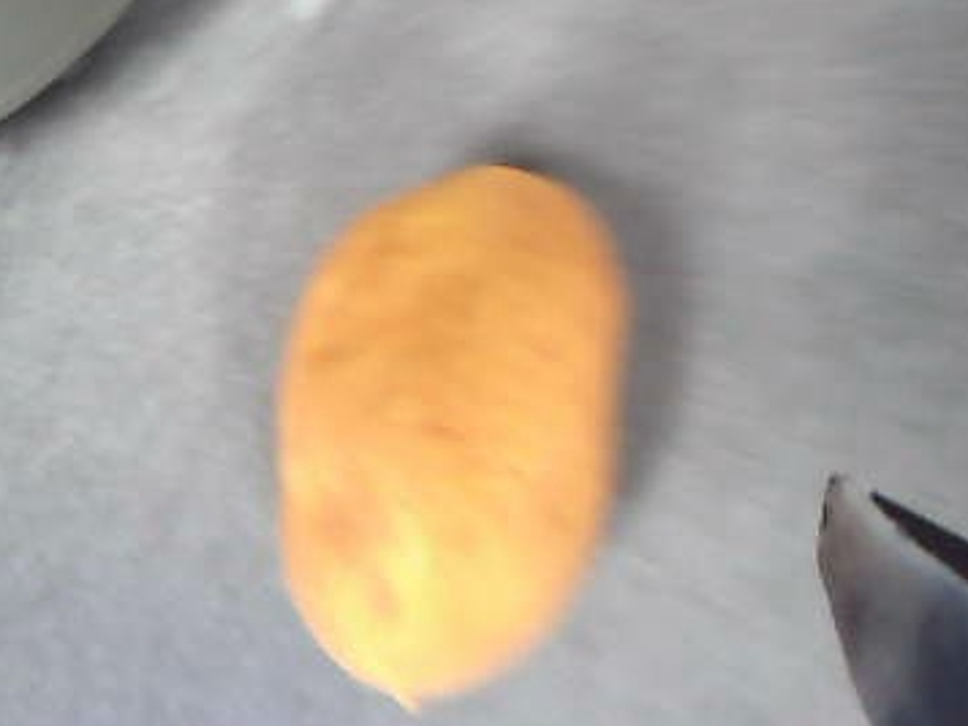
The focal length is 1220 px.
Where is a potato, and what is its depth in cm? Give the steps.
Position in the image: (452, 428)
Edges: (278, 425), (617, 448)
Apparent span = √((617 − 278)² + (448 − 425)²) = 340 px
Actual span ≈ 6.1 cm
Depth = focal length × actual span ÷ apparent span = 1220 × 6.1 ÷ 340 = 21.9 cm
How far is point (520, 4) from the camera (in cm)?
25.6
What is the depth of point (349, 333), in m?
0.216
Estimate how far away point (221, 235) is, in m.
0.261
